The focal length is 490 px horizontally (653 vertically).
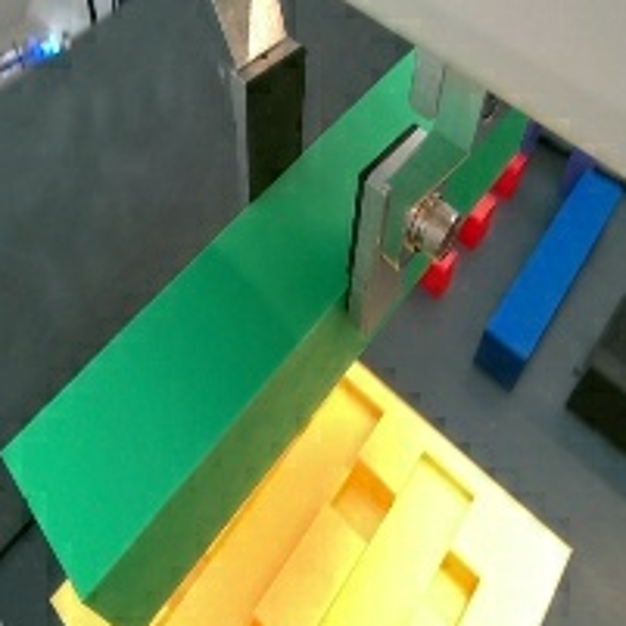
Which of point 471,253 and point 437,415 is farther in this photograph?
point 471,253

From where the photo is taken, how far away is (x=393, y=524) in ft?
1.050

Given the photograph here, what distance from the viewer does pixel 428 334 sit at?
44.9cm

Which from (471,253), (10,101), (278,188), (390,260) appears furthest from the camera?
(471,253)

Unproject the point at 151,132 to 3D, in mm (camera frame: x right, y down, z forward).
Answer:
(-139, -116, 416)

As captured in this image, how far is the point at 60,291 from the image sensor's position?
0.371m

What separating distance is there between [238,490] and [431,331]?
1.130ft

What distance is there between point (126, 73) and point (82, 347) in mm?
174

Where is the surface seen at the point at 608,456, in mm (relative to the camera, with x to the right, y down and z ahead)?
(235, 86, 393)

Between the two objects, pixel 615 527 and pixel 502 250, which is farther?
pixel 502 250

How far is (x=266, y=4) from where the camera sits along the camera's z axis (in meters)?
0.130

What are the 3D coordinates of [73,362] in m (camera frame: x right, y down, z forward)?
(-0.190, 0.030, 0.376)

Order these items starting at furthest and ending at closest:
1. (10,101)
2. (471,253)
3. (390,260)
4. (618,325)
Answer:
1. (471,253)
2. (618,325)
3. (10,101)
4. (390,260)

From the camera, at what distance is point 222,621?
290 mm

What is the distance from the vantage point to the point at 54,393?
1.203ft

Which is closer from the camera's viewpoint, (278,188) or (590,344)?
(278,188)

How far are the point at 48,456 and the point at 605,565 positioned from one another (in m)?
0.382

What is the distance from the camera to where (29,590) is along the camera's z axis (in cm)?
33.6

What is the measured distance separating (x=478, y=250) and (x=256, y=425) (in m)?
0.421

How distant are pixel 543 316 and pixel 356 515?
0.205m

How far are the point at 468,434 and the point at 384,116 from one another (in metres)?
0.285

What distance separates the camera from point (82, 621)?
279 millimetres

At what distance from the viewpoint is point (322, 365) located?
142 mm
